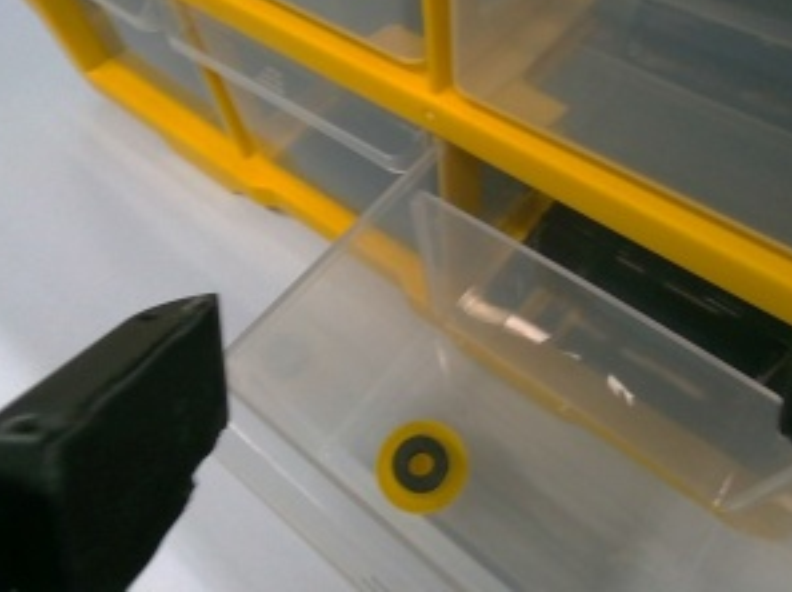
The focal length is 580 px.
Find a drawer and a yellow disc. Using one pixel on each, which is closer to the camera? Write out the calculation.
Drawer: at (772, 94), depth ≈ 9.5 cm
Yellow disc: at (422, 462), depth ≈ 18.5 cm
Compare the depths: 9.5 < 18.5
Closer to the camera: drawer
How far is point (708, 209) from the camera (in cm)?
11.9
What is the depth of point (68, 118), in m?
0.330
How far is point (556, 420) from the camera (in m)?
0.219
